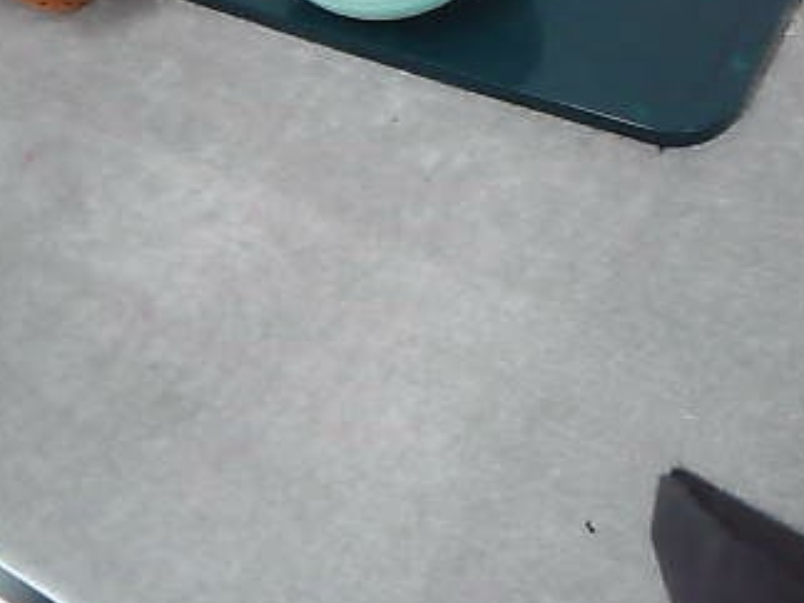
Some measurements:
Which side of the frame should the arm head for if it wants to touch the black tray at column 628, row 16: left or right?
right
Is the claim 'the black tray at column 628, row 16 is not on the left side of the photo' correct?
yes
